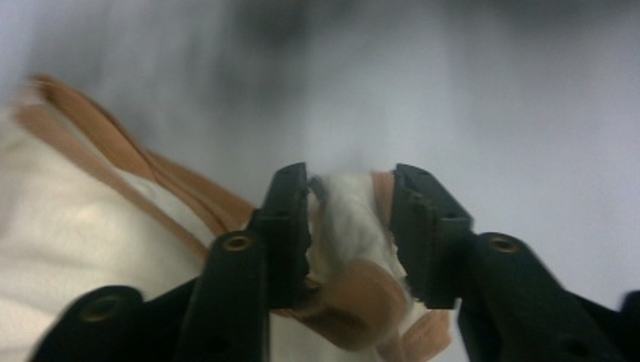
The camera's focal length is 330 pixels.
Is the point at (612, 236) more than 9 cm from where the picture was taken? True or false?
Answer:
True
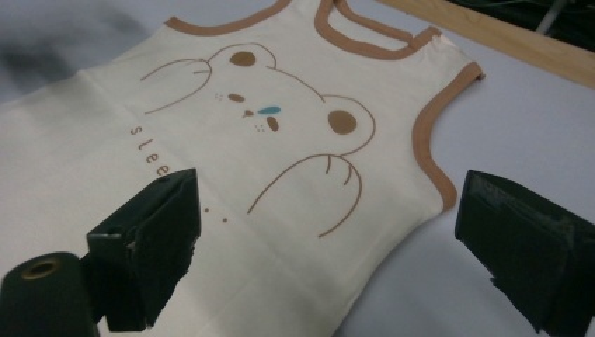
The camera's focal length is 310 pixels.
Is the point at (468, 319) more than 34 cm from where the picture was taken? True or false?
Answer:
False
